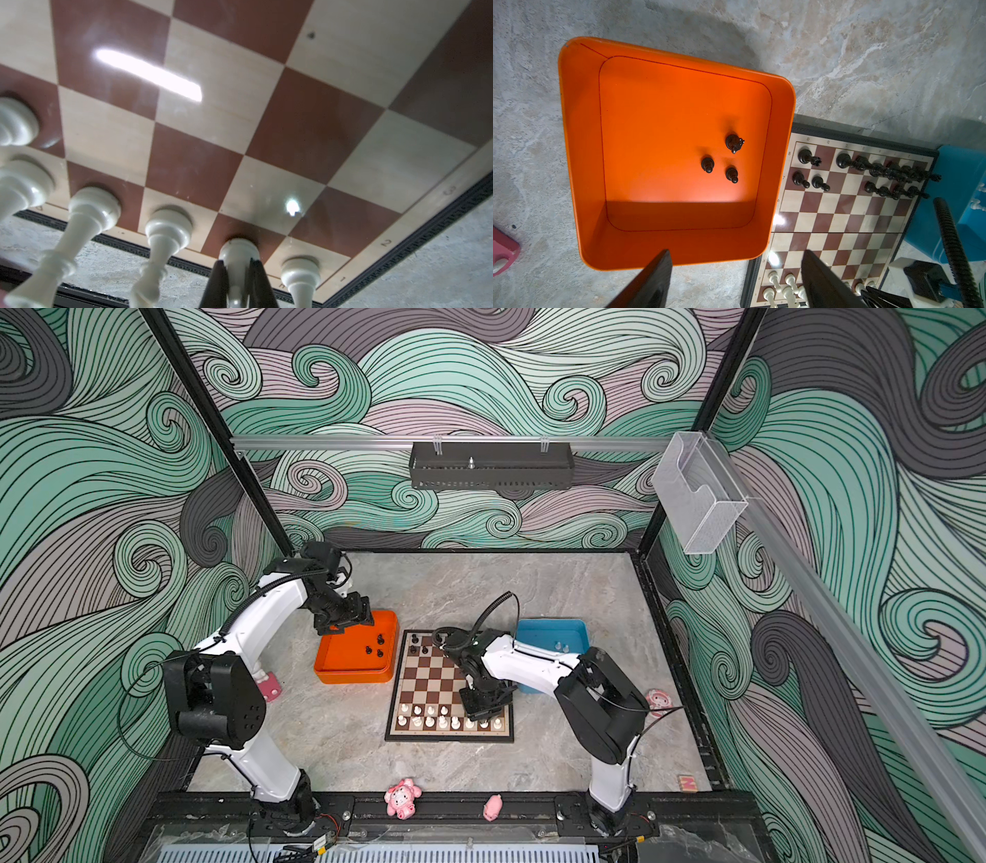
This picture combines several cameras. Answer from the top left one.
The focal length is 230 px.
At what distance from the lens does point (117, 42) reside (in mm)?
61

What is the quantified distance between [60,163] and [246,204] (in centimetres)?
7.5

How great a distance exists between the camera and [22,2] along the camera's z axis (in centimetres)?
5.6

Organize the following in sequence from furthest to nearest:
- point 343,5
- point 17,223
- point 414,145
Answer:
point 17,223
point 414,145
point 343,5

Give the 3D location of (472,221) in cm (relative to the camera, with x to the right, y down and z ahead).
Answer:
(10.3, 2.9, 11.4)

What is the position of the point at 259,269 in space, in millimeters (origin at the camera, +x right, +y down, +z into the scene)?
(5, 39, 89)

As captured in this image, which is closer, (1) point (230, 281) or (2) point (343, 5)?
(2) point (343, 5)

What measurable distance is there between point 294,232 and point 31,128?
0.340 ft

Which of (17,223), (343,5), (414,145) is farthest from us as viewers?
(17,223)

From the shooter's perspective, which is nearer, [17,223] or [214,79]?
[214,79]

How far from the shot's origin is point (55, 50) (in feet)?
0.206

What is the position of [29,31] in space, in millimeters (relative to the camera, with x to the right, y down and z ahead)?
(-60, -32, 60)

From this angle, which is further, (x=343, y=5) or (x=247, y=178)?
(x=247, y=178)

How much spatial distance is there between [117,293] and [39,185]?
0.449 ft

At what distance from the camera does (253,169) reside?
0.273 feet

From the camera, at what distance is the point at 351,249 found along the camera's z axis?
4.13 inches

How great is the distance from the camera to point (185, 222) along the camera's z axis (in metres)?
0.099

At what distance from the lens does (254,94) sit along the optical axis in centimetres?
6.7

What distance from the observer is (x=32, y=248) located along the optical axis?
0.159 metres

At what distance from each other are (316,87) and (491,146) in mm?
55

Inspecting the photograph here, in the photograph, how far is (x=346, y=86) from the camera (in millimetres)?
64

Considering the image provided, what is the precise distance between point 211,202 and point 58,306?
0.222 metres

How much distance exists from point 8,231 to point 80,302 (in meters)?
0.086
